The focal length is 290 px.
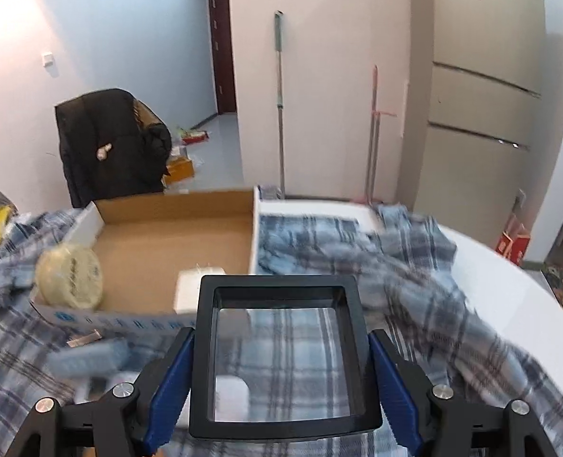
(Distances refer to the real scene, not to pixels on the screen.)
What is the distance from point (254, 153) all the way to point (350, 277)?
1.668m

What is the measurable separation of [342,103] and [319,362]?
4.903ft

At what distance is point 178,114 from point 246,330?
136.66 inches

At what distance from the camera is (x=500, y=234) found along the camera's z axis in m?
1.157

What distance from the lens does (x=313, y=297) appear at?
12.5cm

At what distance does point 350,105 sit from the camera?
1449 millimetres

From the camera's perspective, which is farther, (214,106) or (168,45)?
(214,106)

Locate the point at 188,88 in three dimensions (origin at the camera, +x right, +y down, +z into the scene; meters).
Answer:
(-1.161, -1.796, 3.261)

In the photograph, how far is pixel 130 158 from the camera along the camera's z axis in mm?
1304

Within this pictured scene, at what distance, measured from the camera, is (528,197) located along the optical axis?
3.692 ft

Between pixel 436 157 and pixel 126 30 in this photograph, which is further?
pixel 126 30

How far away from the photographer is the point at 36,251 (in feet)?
1.026

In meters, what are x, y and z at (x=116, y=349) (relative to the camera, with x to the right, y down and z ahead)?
(-0.135, 0.095, 0.196)

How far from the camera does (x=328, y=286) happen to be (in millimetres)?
122

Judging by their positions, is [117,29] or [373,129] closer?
[373,129]

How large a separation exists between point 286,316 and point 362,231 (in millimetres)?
160

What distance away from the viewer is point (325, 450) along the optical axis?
15.3cm
